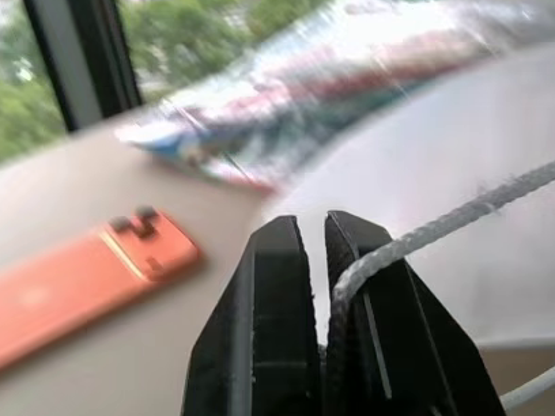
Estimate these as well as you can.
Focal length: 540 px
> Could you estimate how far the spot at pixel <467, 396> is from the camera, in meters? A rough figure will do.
0.06 meters
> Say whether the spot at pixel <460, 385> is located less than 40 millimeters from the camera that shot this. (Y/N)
N
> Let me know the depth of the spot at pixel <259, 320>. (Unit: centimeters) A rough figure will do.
6 centimeters
